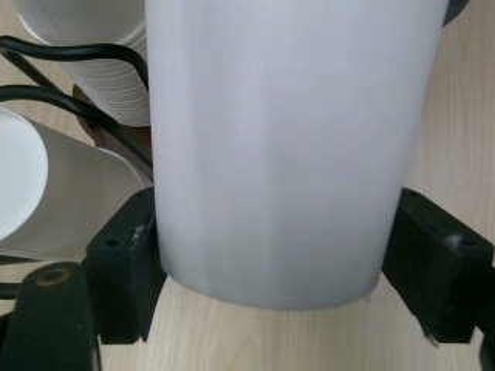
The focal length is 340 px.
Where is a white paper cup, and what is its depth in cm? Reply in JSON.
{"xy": [20, 190], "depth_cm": 12.3}
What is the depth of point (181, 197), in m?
0.062
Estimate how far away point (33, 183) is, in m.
0.123
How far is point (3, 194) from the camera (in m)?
0.124
